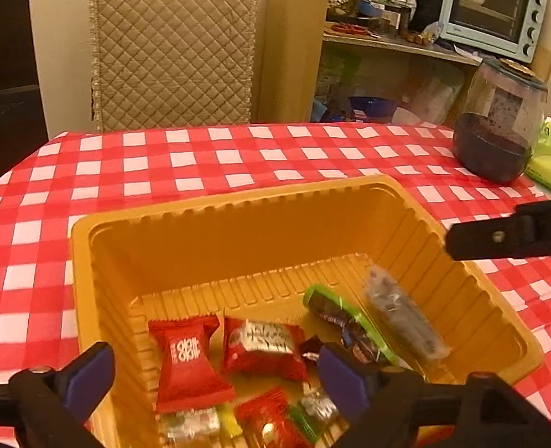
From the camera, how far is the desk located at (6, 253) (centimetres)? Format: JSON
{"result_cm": 31.3}
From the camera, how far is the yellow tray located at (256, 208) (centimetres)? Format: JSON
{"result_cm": 31.5}
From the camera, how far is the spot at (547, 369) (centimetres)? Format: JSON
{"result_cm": 29.6}
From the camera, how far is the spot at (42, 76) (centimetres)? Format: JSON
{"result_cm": 111.0}
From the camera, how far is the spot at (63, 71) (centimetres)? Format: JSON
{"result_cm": 112.3}
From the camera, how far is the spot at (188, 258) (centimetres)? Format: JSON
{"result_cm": 30.8}
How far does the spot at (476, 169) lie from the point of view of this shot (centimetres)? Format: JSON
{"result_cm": 54.4}
